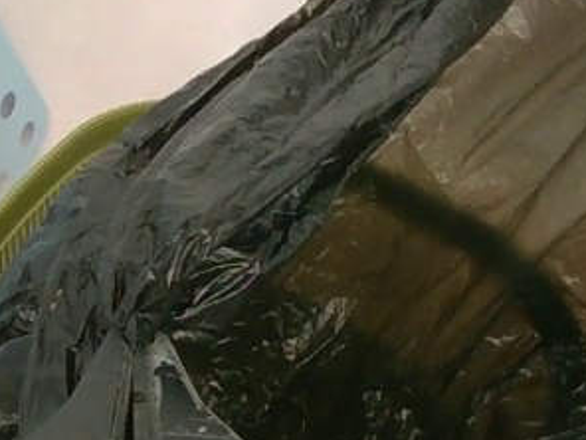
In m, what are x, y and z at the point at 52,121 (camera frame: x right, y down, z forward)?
(-0.185, -0.076, 0.640)

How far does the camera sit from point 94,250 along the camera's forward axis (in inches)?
6.42

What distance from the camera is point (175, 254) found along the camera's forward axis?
6.04 inches

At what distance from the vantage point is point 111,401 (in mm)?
107

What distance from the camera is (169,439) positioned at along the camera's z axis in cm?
9.5

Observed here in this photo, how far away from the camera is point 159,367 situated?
0.402ft

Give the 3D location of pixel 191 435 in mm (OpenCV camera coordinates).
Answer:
(-12, 25, 97)

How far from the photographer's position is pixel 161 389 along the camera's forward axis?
113 mm

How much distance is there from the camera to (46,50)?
58.2 centimetres

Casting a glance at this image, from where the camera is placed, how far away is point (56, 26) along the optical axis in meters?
0.573

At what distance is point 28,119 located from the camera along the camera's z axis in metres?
0.602
